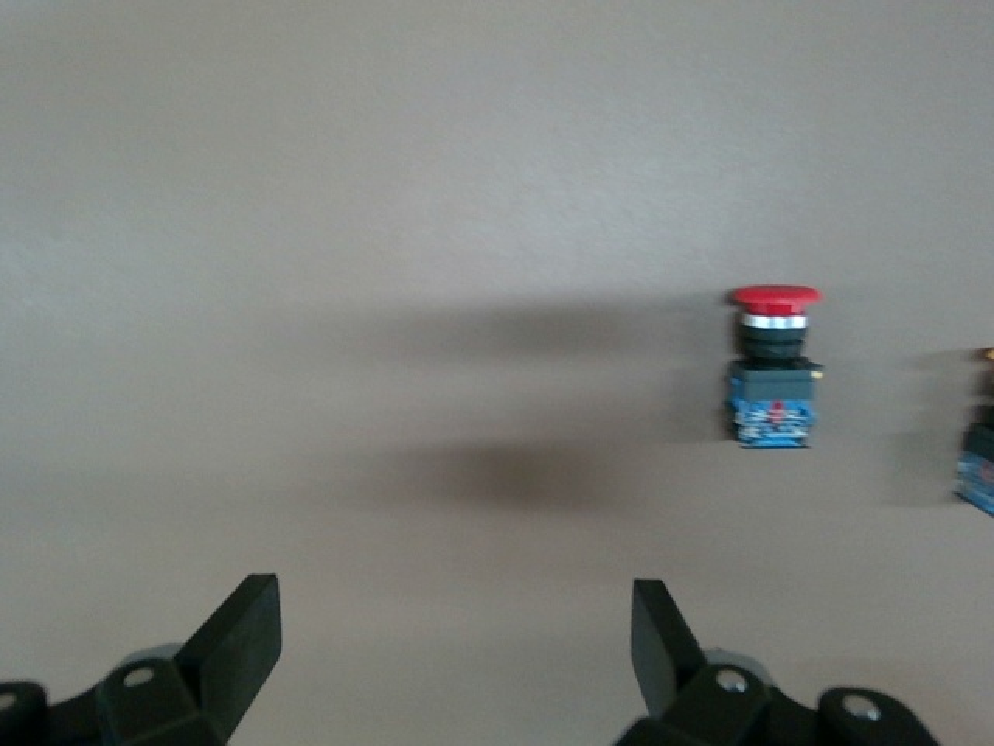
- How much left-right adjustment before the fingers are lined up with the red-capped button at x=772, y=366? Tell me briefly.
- For the red-capped button at x=772, y=366: 143 mm right.
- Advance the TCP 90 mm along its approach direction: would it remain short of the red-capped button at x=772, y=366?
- yes
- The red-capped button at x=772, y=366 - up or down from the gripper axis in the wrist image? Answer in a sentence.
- Shift up, then it points at the red-capped button at x=772, y=366.
